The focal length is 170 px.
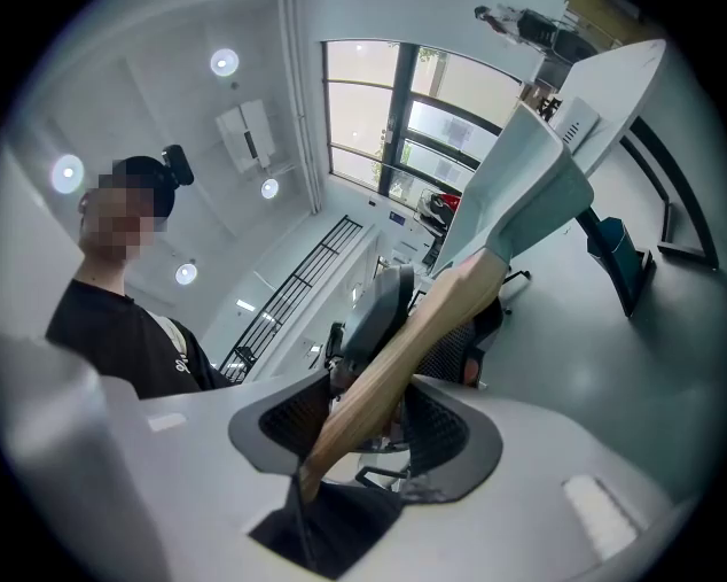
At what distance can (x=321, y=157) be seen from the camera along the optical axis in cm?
372.2

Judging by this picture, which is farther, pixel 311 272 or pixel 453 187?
pixel 311 272

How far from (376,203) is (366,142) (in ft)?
4.864

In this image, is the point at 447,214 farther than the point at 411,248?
No

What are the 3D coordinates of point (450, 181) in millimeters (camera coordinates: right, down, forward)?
(1732, -2179, 2896)

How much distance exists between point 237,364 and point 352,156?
6.201 meters

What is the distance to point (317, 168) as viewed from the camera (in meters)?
3.997

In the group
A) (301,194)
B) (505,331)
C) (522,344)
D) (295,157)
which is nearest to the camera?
(522,344)

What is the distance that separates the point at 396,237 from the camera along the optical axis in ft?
15.567

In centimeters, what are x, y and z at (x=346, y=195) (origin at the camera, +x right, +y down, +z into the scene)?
(-46.7, -265.5, 443.9)

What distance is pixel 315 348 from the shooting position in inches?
215.47

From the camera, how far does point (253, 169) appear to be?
3444 mm

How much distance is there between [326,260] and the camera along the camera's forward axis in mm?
4720

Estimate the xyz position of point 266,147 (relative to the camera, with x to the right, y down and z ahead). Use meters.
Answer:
(-2.128, -3.124, 2.823)

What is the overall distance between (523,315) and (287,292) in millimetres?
4718

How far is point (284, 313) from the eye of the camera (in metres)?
4.317

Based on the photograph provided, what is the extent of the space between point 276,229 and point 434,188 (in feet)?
15.009

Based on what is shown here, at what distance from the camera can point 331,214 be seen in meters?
5.234

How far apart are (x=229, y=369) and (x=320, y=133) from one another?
677.1cm

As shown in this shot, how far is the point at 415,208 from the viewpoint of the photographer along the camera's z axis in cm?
390.9

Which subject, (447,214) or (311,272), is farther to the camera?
(311,272)

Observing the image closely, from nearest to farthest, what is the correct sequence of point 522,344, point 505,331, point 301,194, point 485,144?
1. point 522,344
2. point 505,331
3. point 485,144
4. point 301,194

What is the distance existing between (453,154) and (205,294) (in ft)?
23.599
